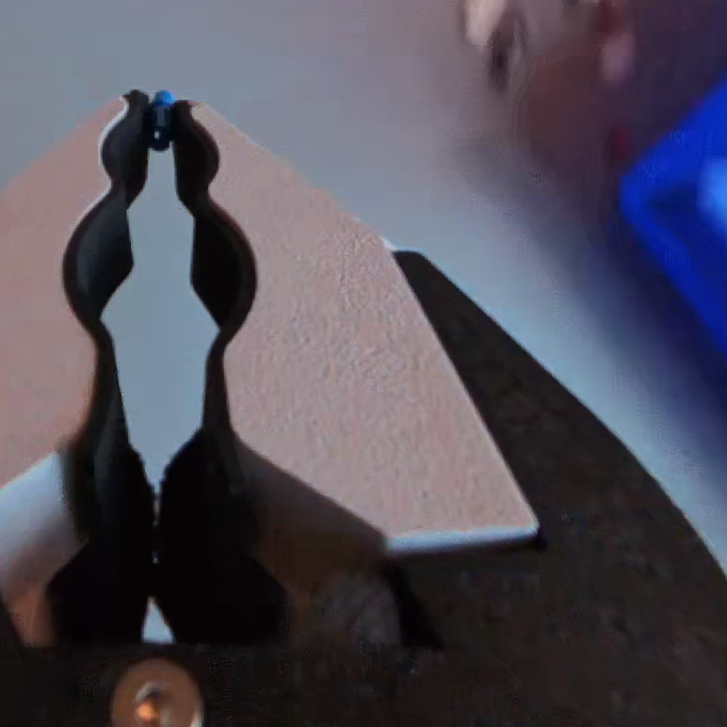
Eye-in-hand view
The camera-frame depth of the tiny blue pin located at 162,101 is 0.13 metres.
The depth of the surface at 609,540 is 0.08 metres.
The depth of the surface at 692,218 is 0.27 metres.
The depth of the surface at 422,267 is 0.10 metres.
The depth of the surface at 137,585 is 0.23 metres.
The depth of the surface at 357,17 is 0.26 metres.
